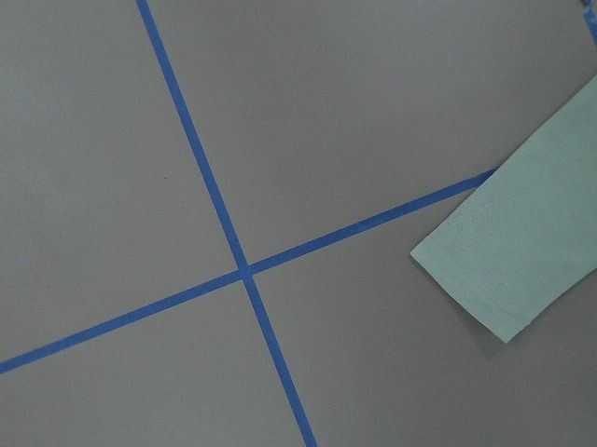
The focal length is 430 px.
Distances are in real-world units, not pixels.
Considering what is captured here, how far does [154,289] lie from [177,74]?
0.21m

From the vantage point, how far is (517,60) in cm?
41.8

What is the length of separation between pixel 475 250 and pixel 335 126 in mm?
178

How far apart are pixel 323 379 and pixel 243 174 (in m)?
0.21

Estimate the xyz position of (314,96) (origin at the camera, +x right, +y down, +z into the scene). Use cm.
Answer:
(1.5, -12.6, 42.1)

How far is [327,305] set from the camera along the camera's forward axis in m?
0.41

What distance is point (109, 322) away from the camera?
0.41m

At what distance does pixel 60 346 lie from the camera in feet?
1.36

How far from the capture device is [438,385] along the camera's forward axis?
404mm

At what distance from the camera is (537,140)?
0.41 m

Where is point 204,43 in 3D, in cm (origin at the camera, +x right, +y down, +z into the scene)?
(-9.3, -18.0, 42.6)

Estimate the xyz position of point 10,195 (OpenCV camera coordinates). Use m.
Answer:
(-0.282, -0.030, 0.423)

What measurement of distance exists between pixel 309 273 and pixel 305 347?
70mm

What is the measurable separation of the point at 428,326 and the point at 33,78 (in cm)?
45.5

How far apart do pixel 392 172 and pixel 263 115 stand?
0.14 meters

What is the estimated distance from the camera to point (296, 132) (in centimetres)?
42.0

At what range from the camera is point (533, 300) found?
40.3 cm

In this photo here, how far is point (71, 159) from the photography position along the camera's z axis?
1.389 feet
